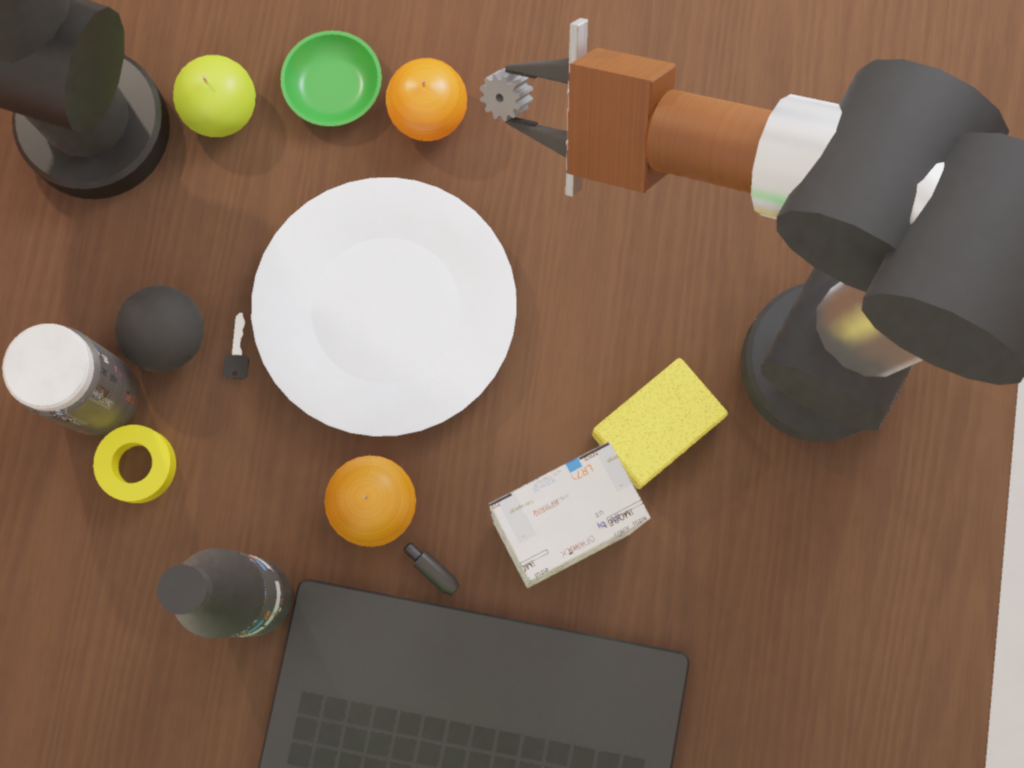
Input: Which one is closer to the lens, the bottle @ (226, 594) or the roll of tape @ (115, 451), in this image?
Output: That's the bottle.
Input: distance camera the plate @ (383, 306)
Roughly is fine.
Output: About 109 cm from the camera.
Input: will need to grip the roll of tape @ (115, 451), how wide is it
Roughly is fine.
Output: 6 cm
Input: More than 30 cm wide: is that true of the plate @ (383, 306)?
Output: no
Input: Need depth of the plug @ (432, 570) from the camera. Roughly is fine.
Output: Its depth is about 105 cm.
